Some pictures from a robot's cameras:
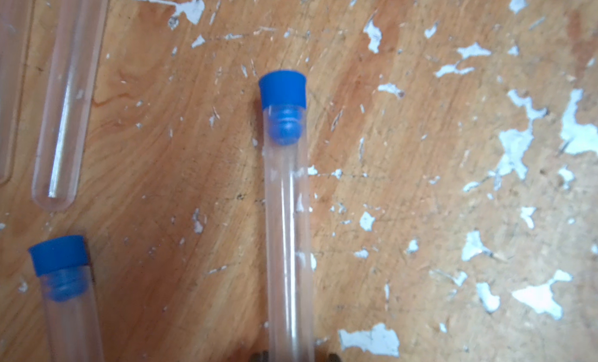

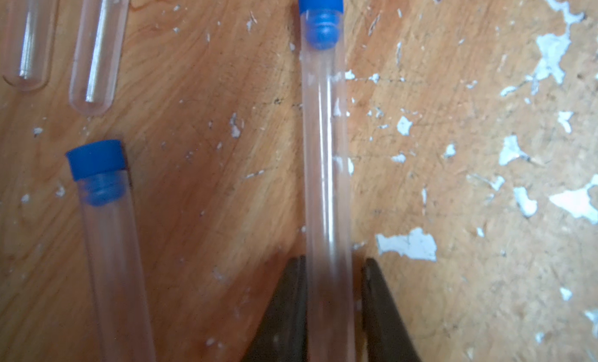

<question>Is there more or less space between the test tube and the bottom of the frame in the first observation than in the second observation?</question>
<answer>less</answer>
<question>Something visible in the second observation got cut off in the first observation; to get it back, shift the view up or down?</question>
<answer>down</answer>
